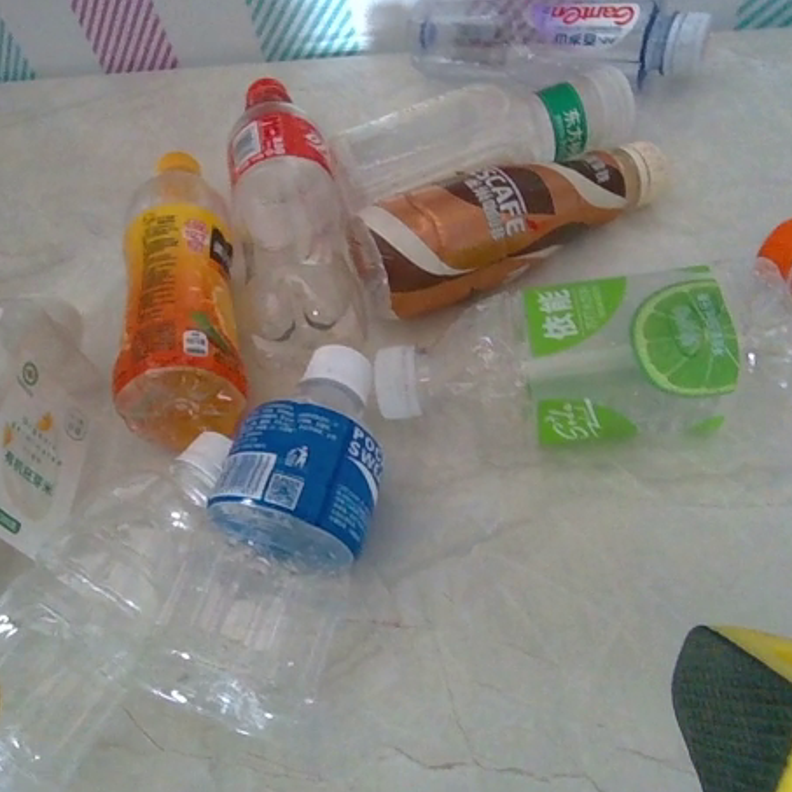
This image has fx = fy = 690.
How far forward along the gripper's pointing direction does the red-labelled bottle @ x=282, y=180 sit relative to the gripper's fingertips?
approx. 12.7 in
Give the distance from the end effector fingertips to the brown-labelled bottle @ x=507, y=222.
approx. 10.8 in
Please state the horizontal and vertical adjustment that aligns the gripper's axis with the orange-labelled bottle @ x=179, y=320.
left: 2.8 in, down: 1.3 in
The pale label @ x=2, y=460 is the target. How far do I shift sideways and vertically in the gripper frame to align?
left: 5.6 in, down: 3.1 in
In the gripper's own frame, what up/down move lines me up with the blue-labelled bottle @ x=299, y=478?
down: 2.5 in
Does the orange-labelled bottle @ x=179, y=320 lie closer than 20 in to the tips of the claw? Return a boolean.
true
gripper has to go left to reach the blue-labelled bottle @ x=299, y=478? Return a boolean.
true
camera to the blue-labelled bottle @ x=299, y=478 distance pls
approx. 10.0 in
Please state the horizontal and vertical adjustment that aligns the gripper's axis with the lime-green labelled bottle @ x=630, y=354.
right: 4.4 in, down: 0.9 in
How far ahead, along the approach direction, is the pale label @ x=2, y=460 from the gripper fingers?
approx. 7.4 in
